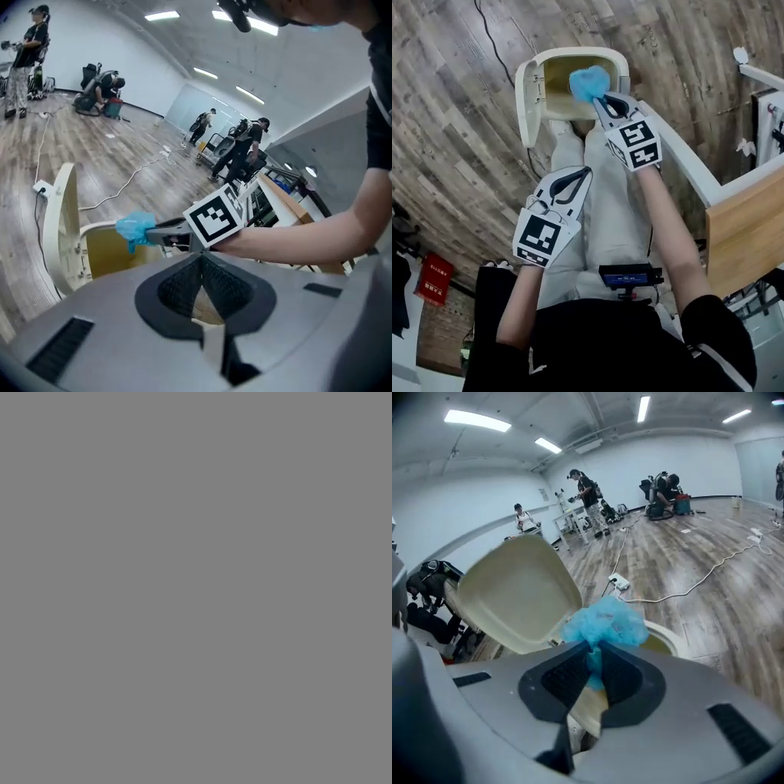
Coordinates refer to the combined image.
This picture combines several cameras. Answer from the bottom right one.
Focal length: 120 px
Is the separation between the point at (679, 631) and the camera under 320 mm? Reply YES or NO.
NO

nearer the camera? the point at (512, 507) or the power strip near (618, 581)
the power strip near (618, 581)

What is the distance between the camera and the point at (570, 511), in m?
1.978 m

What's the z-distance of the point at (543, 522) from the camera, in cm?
389.1 cm

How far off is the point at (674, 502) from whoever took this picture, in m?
1.781 m

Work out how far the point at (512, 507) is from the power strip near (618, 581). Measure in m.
3.739 m

